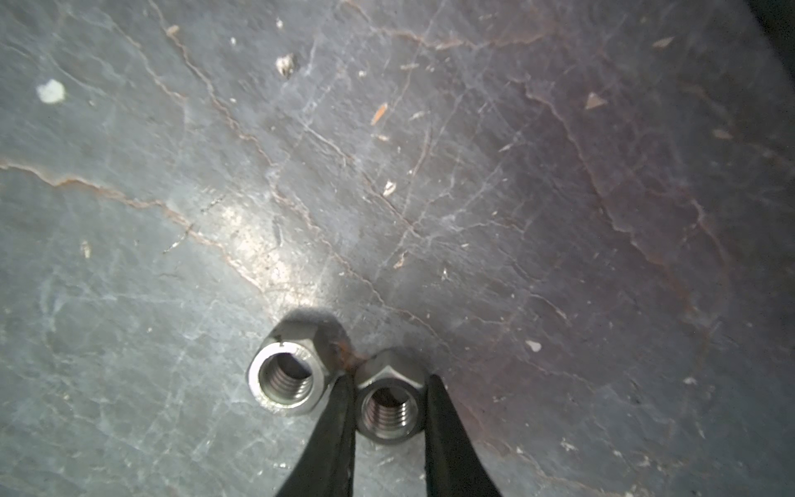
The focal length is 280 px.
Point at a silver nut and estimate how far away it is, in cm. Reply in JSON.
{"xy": [277, 387], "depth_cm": 8.9}
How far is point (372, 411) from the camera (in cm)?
7.6
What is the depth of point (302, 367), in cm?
9.5
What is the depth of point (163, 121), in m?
0.086
